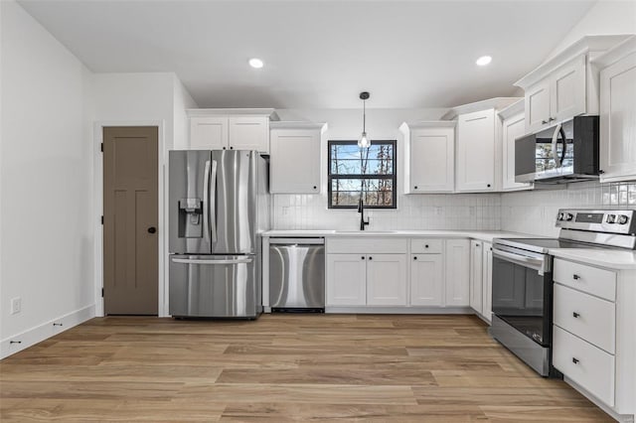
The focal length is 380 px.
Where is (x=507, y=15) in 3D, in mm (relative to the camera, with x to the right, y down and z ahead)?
(1648, -1709, 3287)

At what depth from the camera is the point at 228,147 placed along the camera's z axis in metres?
4.37

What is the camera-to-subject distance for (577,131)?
2.62m

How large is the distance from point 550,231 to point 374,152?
2153 millimetres

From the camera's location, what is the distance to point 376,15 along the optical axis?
129 inches

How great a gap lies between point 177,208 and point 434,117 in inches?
128

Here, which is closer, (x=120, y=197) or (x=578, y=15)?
(x=578, y=15)

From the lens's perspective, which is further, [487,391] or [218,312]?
[218,312]

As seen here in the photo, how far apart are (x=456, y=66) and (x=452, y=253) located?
1979 mm

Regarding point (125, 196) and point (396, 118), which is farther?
point (396, 118)

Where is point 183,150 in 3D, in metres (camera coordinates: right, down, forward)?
(-1.43, -0.65, 4.02)

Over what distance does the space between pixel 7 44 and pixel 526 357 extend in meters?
4.60

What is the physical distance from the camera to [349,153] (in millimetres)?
4859

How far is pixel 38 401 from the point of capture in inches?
89.2

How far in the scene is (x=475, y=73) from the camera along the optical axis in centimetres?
407

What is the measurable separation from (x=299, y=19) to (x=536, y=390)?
11.1ft

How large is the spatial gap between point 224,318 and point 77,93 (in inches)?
107

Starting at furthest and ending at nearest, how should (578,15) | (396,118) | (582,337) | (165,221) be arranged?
(396,118)
(165,221)
(578,15)
(582,337)

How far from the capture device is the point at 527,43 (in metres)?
3.62

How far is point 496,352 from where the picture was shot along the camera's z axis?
303 cm

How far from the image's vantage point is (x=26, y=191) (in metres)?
3.12

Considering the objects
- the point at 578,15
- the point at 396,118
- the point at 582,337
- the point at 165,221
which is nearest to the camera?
the point at 582,337

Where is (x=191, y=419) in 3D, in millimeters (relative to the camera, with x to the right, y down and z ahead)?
(-691, 1136, 2061)
